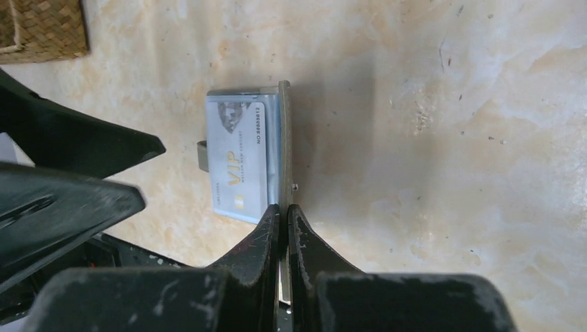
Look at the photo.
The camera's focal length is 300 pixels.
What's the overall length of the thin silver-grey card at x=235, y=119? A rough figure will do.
89 millimetres

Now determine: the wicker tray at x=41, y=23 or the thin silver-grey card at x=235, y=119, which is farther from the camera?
the wicker tray

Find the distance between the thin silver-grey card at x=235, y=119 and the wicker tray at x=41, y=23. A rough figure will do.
248 millimetres

